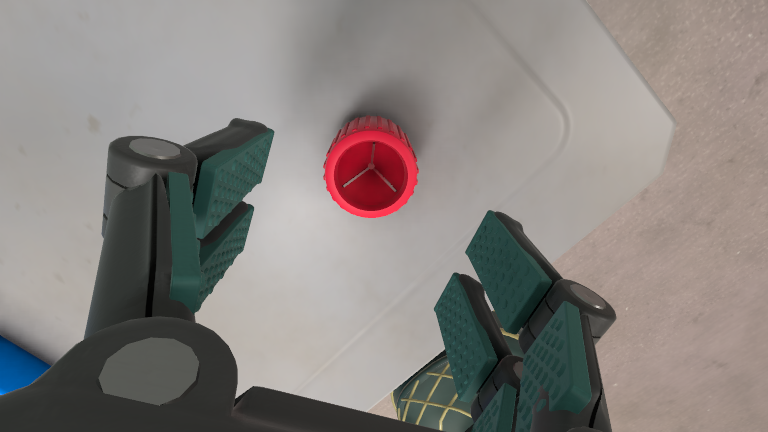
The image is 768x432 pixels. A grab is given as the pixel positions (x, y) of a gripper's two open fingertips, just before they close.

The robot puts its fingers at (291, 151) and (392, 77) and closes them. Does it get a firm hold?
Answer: No

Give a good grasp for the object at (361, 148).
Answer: [[310, 159], [431, 161]]

